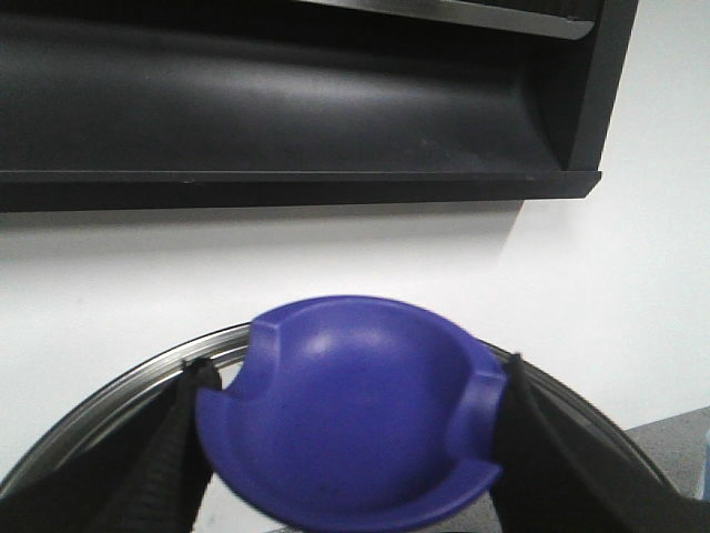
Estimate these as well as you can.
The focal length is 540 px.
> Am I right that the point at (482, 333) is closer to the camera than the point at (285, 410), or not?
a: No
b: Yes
a
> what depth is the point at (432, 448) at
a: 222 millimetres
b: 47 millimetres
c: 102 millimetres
c
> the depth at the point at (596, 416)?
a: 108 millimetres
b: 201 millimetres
b
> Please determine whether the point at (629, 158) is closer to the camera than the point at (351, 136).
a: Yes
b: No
b
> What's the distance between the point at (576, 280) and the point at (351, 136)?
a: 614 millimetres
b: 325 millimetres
b
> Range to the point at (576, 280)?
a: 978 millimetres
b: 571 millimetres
b
